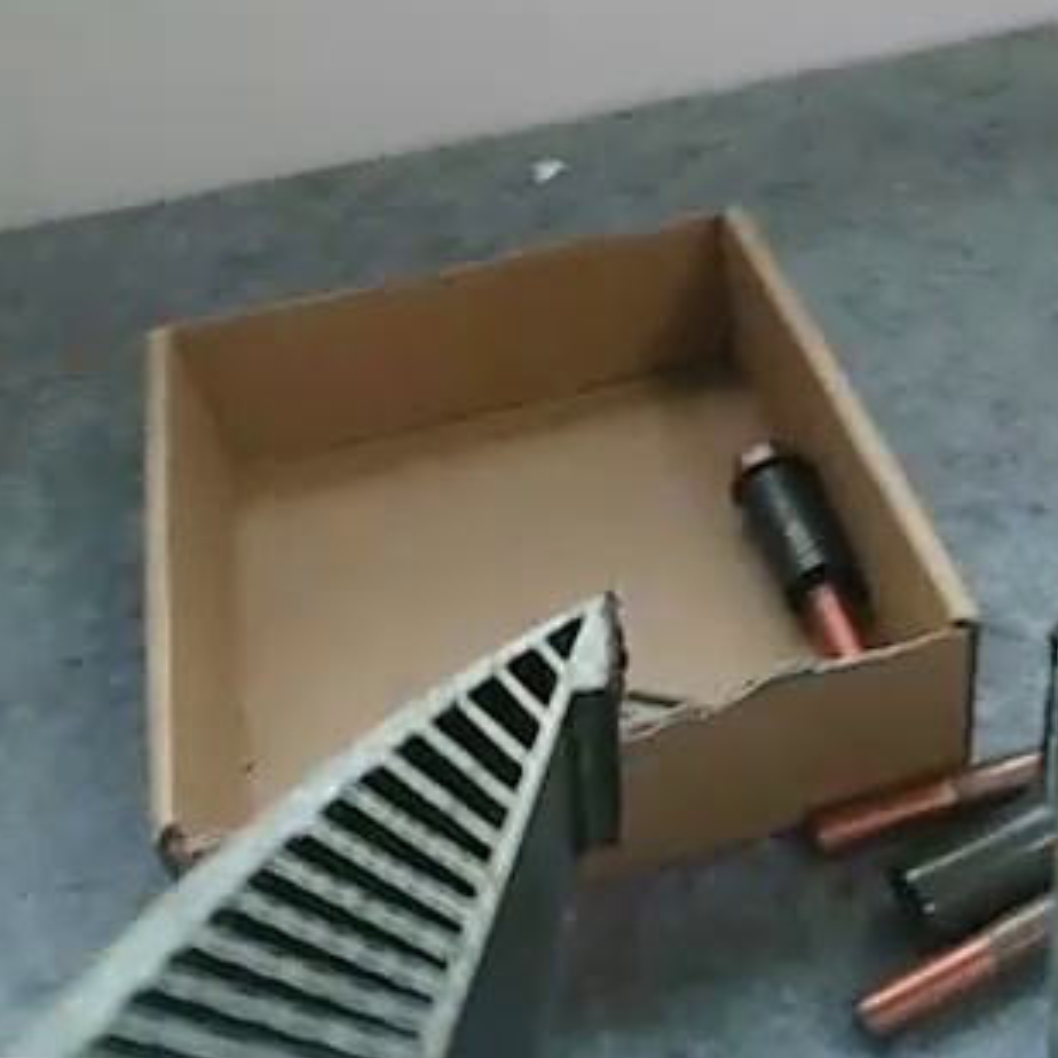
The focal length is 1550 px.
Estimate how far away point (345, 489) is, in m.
0.40
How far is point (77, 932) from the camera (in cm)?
31.1
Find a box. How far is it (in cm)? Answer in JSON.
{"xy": [396, 468], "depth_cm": 40.4}
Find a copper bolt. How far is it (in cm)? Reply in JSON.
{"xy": [846, 826], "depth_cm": 30.5}
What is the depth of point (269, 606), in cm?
37.2
